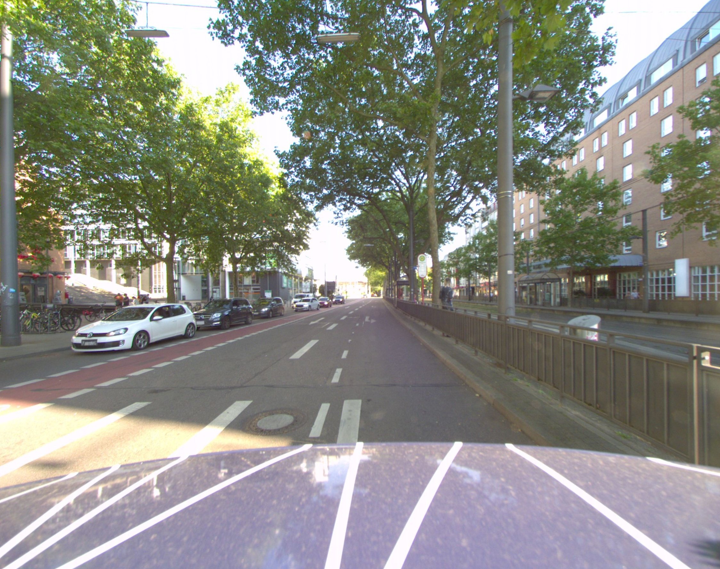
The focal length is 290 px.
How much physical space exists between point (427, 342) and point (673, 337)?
9775mm

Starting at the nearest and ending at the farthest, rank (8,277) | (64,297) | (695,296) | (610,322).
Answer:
1. (8,277)
2. (610,322)
3. (695,296)
4. (64,297)

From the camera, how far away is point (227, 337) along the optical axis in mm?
12577

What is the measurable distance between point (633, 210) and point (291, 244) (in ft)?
125

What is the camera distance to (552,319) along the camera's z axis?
59.2 feet

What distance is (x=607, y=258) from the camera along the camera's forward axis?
21.8 m

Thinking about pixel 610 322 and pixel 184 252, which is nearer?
pixel 610 322

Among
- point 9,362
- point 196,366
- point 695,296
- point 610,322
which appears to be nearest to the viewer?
point 196,366

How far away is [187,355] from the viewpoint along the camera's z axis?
8.71 metres

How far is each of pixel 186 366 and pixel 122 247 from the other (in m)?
23.8

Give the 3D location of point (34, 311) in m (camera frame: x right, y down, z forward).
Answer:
(-14.42, 1.22, 12.83)

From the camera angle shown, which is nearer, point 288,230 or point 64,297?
point 288,230

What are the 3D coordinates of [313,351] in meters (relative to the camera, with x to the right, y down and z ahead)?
(-1.41, 2.02, 8.71)

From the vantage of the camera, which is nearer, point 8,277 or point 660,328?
point 8,277

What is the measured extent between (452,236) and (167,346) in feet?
138

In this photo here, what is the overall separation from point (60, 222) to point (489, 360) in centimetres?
2815

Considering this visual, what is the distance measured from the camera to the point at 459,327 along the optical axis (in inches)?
286

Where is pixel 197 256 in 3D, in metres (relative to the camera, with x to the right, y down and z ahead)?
(-18.13, -3.02, 32.42)

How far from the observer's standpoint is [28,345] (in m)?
10.2

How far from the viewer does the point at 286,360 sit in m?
7.64

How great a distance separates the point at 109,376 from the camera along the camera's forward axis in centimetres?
654

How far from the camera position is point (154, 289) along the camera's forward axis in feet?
203

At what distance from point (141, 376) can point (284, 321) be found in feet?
44.1
